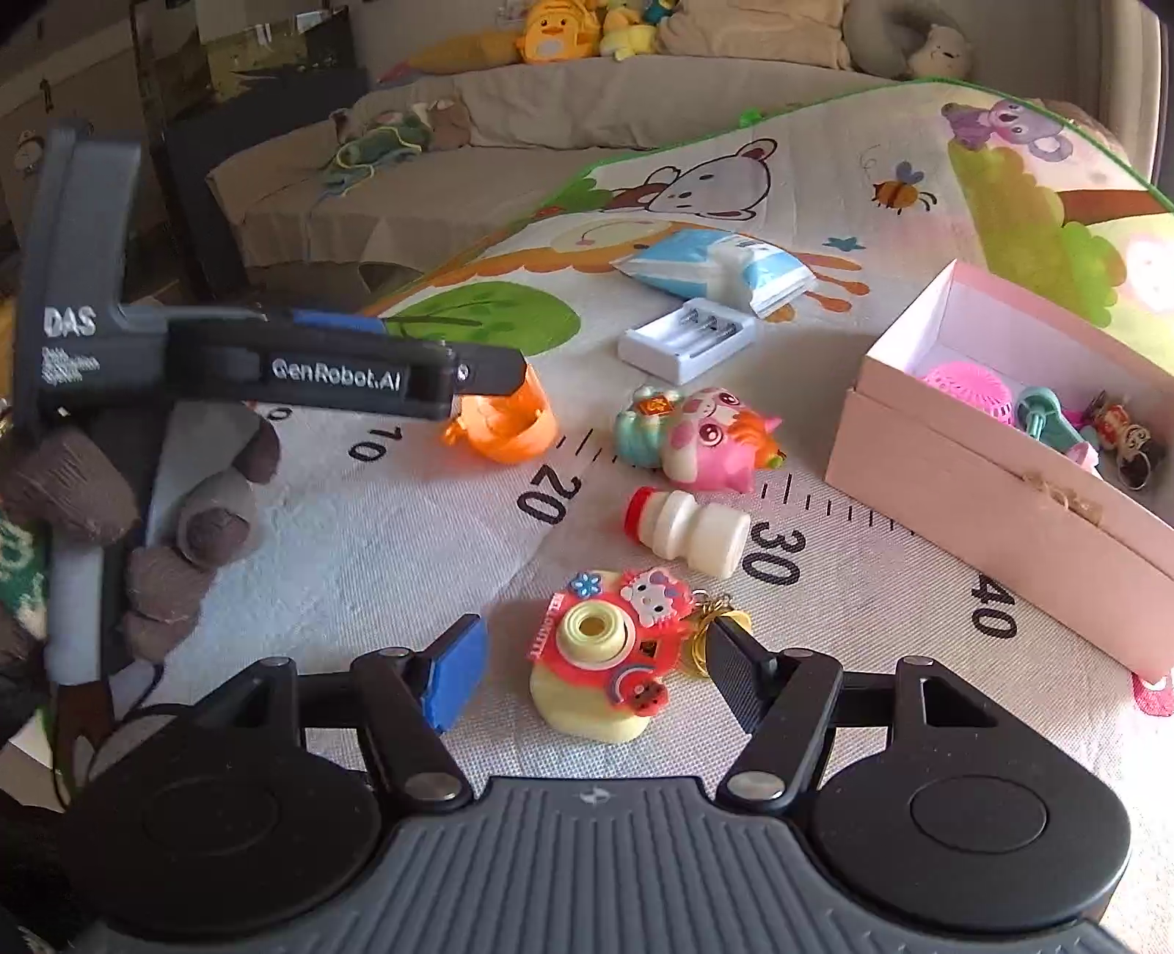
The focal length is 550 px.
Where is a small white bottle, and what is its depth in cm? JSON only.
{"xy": [706, 534], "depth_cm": 19.7}
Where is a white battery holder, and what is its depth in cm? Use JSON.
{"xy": [670, 352], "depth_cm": 28.5}
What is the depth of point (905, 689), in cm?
7.5
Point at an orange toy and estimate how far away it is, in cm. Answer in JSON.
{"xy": [515, 428], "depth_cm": 24.8}
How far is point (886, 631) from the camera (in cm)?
17.9
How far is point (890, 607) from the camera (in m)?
0.186
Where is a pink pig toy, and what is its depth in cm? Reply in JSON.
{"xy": [715, 442], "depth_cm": 21.2}
